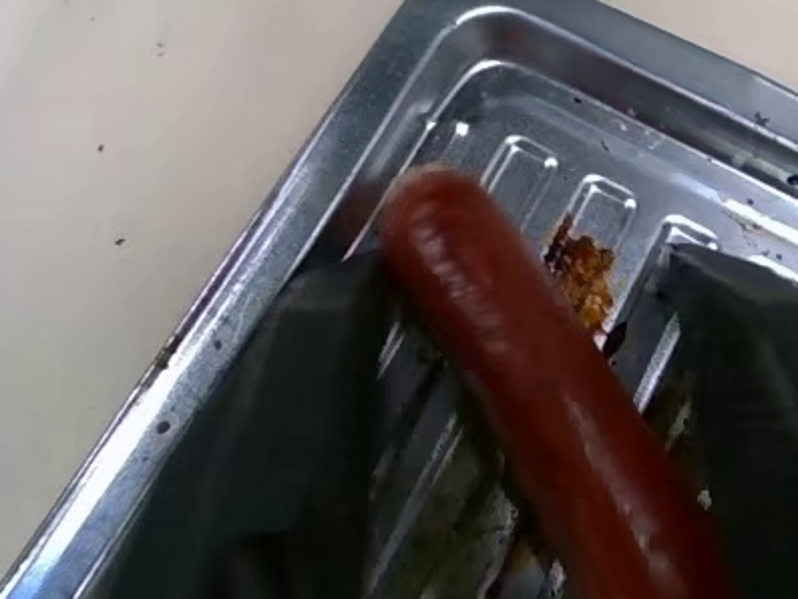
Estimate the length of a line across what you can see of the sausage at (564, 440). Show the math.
Physical span ≈ 1.5 cm
Edges: (513, 469), (632, 402)
Apparent span = √((632 − 513)² + (469 − 402)²) = 137 px
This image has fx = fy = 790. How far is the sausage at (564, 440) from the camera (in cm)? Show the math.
Distance from the camera = focal length × physical span ÷ apparent span = 790 × 1.5 ÷ 137 = 8.6 cm
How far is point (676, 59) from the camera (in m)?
0.11
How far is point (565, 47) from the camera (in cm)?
11.3
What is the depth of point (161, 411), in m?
0.09
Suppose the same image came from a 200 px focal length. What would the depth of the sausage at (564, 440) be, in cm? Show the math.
Distance from the camera = focal length × physical span ÷ apparent span = 200 × 1.5 ÷ 137 = 2.2 cm
